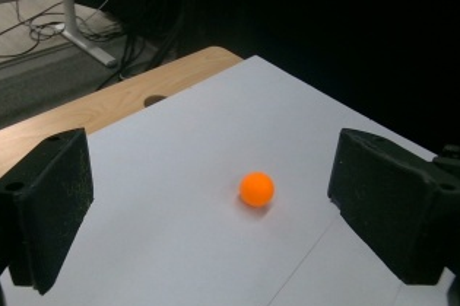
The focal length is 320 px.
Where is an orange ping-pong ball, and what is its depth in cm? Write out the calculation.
Location: (256, 188)
Edge pixels: (257, 172), (257, 206)
Size in pixels = 206 - 172 = 34 px
Real size ≈ 3.9 cm
Depth = focal length · real size / size in pixels = 320 · 3.9 / 34 = 36.7 cm
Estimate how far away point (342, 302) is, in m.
0.318
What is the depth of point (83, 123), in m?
0.474
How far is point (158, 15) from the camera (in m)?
1.889
